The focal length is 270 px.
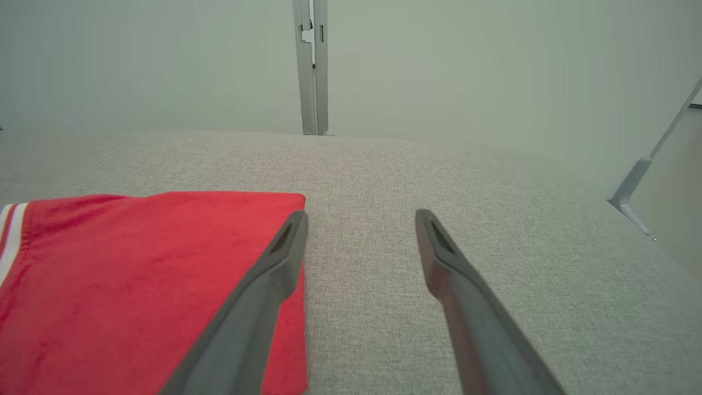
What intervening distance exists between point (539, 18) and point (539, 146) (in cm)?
33.1

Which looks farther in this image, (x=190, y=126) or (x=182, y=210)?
(x=190, y=126)

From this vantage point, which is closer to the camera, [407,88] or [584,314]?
[584,314]

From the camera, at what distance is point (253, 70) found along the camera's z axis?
685 millimetres

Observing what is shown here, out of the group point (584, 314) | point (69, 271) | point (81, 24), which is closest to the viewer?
point (69, 271)

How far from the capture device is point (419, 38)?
0.635 meters

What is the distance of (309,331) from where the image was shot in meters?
0.177

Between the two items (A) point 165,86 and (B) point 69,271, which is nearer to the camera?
(B) point 69,271

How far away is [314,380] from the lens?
15.6 centimetres

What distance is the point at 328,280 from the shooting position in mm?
207

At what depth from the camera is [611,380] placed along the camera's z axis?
0.159m

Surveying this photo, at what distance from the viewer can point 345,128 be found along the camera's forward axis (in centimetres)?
77.4

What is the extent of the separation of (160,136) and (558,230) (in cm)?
53.9

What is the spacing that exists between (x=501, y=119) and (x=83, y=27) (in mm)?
1098

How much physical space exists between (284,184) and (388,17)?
53.0 centimetres

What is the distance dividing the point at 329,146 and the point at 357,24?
39.7 centimetres

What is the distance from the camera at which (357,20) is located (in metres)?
0.622

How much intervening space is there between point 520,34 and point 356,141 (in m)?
0.512

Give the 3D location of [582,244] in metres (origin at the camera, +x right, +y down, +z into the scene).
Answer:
(0.225, 0.047, 0.257)

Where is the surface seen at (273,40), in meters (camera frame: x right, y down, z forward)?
(-0.187, -0.377, 0.647)

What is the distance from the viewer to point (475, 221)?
27.2cm

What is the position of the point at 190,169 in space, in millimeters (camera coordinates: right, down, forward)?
(-192, -32, 320)

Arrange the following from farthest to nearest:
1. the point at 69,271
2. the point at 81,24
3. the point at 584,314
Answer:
the point at 81,24
the point at 584,314
the point at 69,271
